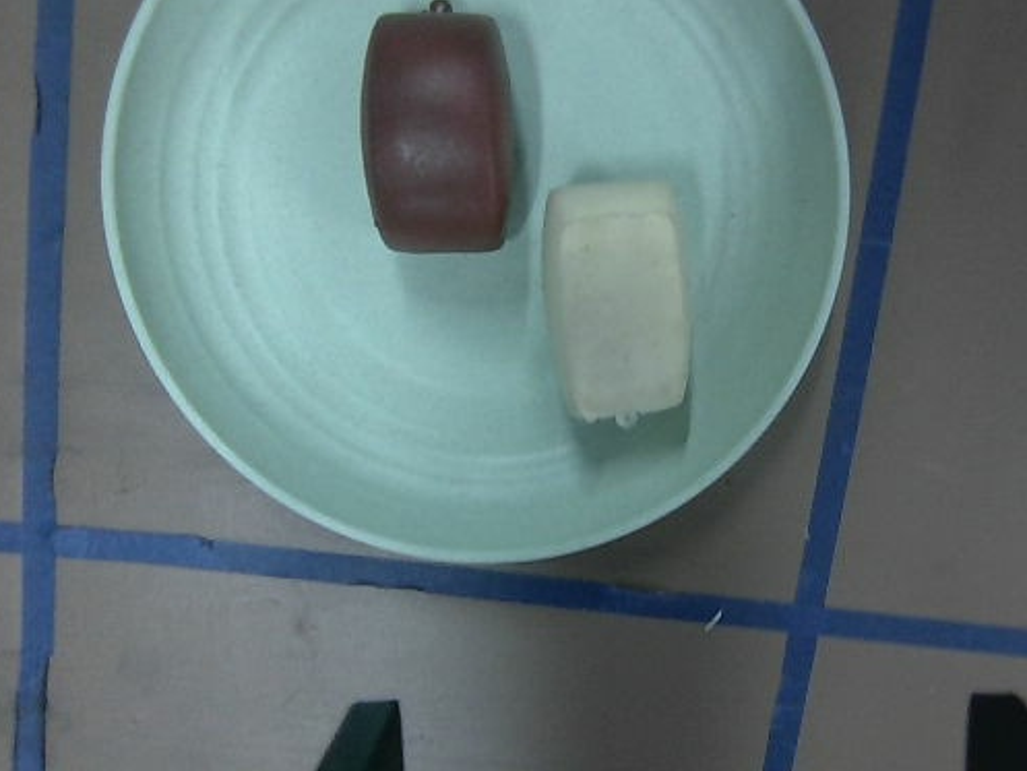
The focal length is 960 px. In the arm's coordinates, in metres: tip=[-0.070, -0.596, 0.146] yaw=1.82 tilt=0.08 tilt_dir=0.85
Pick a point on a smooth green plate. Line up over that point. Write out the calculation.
Smooth green plate: pixel (377, 385)
Going straight down, the gripper lands at: (630, 512)
Error right in the image ~ -0.075 m
Error up in the image ~ 0.035 m
Image right, in the arm's axes = (cos(yaw), sin(yaw)) = (cos(1.82), sin(1.82)) = (-0.247, 0.969)
Image up, in the arm's axes = (-sin(yaw), cos(yaw)) = (-0.969, -0.247)
Move = error right * image right + error up * image up = -0.075 * (-0.247, 0.969) + 0.035 * (-0.969, -0.247) = (-0.015, -0.081) m
New position = tip + move = (-0.070, -0.596) + (-0.015, -0.081) = (-0.085, -0.677) m
Distance to move = sqrt((-0.015)**2 + (-0.081)**2) = 0.082 m
Lined up before the move (within 0.02 m)? 0.082 >= 0.02, so no
